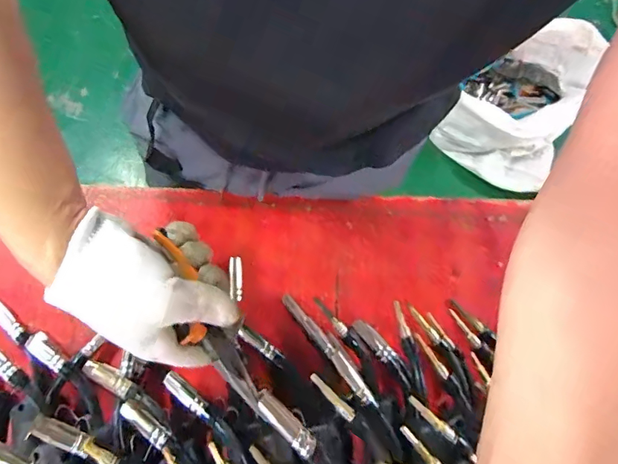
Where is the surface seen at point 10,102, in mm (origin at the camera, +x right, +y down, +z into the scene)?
(-191, -83, 246)

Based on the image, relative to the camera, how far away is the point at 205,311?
12.16 inches

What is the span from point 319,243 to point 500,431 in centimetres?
32.3

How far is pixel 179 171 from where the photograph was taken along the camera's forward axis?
55.6cm

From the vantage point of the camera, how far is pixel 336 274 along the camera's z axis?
22.44 inches

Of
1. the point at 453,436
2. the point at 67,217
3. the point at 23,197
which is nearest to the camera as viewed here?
the point at 23,197

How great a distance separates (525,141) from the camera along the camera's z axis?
4.612 feet

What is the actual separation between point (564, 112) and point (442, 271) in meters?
1.05

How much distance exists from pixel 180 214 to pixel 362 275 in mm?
246

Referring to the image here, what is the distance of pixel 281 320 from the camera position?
54.8 cm

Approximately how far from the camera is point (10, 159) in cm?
24.5

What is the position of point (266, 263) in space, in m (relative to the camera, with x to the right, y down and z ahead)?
(-0.057, 0.037, 0.562)

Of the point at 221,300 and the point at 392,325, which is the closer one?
the point at 221,300

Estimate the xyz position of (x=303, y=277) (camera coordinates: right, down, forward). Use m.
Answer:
(-0.010, 0.054, 0.562)

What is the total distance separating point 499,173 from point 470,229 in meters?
0.98

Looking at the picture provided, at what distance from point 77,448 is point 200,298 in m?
0.20

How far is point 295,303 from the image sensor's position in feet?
1.81

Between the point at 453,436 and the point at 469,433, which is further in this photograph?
the point at 469,433

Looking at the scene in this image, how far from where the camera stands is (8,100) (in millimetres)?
246

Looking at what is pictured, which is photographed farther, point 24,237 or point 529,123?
point 529,123

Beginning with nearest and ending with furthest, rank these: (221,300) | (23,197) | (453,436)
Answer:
(23,197) → (221,300) → (453,436)

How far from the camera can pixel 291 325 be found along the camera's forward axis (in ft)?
1.80

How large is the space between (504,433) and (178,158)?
438mm
